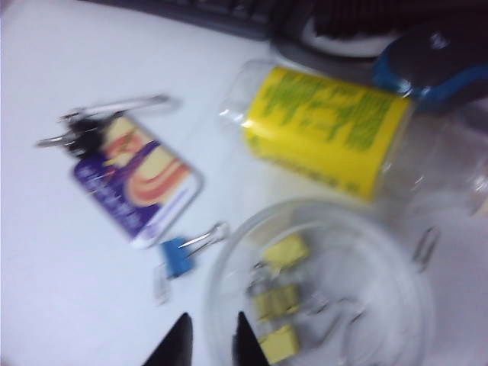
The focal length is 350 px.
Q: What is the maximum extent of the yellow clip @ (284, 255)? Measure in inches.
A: It measures roughly 1.0 inches.
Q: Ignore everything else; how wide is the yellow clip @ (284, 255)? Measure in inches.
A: I'd put it at 0.7 inches.
